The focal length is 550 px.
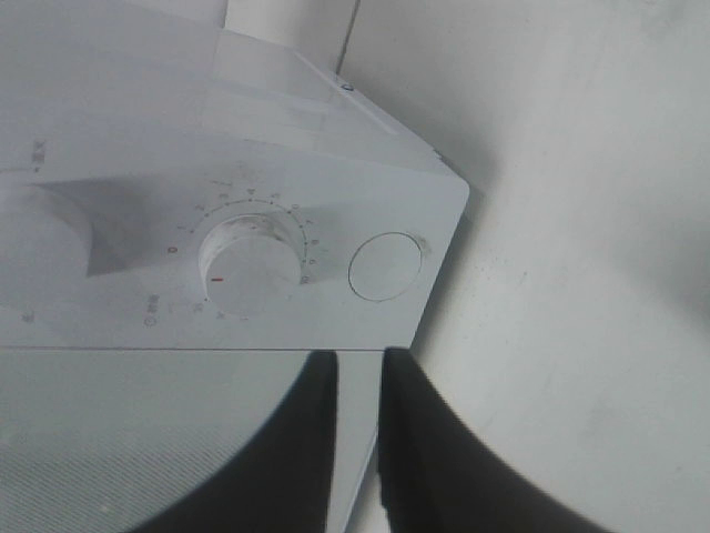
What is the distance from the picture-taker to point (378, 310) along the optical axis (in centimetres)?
25.8

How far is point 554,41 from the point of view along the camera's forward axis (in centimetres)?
23.4

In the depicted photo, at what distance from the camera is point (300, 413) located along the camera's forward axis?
89 millimetres

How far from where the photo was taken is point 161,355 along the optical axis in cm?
23.0

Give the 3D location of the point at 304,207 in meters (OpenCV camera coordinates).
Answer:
(-0.020, -0.015, 0.220)

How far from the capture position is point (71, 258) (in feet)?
0.596

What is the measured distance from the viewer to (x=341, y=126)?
26.5 cm

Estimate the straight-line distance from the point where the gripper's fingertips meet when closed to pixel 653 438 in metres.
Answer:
0.111

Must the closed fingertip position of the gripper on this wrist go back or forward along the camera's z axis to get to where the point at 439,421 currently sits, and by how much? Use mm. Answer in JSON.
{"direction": "back", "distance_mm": 33}

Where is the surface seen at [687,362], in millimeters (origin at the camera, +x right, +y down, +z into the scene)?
(99, 35, 167)

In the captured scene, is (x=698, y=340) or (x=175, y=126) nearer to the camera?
(x=698, y=340)

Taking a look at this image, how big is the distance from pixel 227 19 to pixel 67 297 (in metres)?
0.834

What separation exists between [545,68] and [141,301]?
0.191 m

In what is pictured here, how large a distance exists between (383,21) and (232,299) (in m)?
0.260

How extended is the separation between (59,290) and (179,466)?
0.119 m

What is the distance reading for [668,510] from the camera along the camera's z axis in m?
0.168

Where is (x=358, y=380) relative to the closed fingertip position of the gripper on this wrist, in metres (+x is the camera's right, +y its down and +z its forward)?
(0.001, 0.036, 0.155)

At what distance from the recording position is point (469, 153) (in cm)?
27.8

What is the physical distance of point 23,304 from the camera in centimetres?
18.4

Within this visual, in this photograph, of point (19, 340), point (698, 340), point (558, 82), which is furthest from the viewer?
point (558, 82)

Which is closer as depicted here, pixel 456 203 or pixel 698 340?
pixel 698 340

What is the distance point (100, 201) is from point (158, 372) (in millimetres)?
80

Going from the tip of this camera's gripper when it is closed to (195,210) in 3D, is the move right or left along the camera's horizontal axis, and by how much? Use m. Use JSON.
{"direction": "left", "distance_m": 0.059}

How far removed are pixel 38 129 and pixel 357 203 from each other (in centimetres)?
11.5

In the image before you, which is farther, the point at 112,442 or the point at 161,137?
the point at 112,442

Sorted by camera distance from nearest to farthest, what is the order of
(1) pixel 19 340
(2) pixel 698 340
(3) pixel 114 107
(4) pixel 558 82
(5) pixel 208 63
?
1. (2) pixel 698 340
2. (3) pixel 114 107
3. (1) pixel 19 340
4. (4) pixel 558 82
5. (5) pixel 208 63

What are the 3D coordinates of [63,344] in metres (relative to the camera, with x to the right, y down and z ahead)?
(-0.111, 0.038, 0.213)
